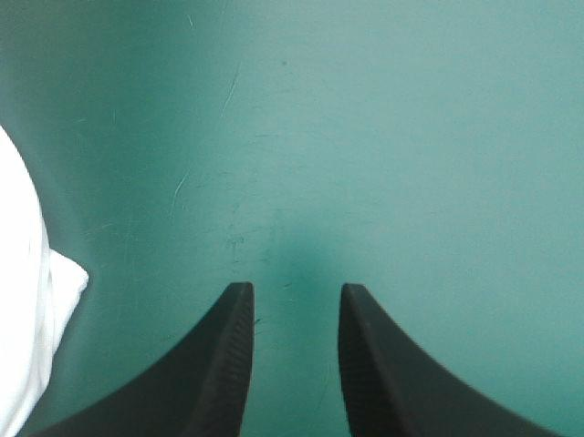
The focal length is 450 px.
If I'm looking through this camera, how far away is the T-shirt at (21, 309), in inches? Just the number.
12.0
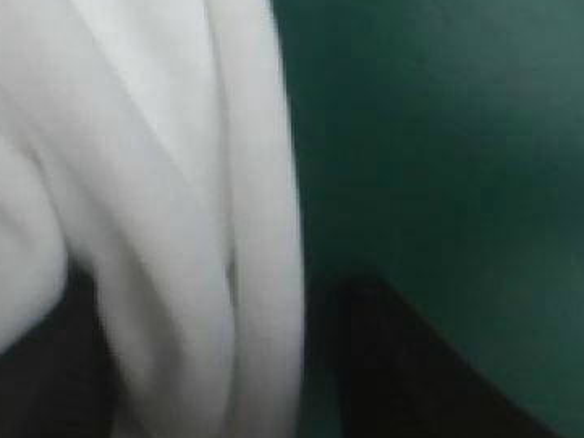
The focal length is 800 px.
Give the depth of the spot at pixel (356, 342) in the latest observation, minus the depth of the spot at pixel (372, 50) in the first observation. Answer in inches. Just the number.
-8.2
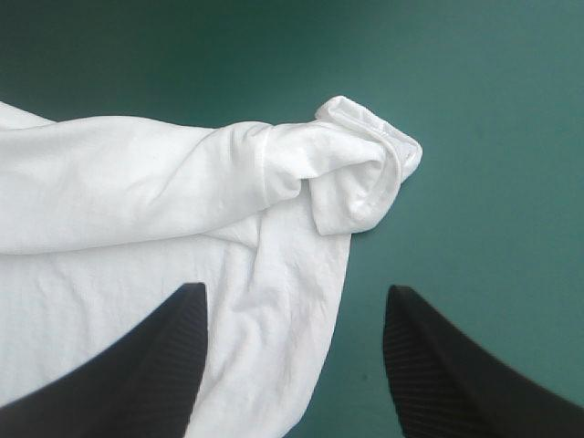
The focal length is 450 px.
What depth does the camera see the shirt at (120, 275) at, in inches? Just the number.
13.8
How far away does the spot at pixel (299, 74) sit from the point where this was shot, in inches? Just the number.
15.0
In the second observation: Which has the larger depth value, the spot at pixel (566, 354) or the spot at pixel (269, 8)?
spot at pixel (566, 354)
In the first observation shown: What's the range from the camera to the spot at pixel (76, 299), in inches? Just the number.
12.1
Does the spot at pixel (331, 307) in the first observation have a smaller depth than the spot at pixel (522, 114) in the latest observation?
yes
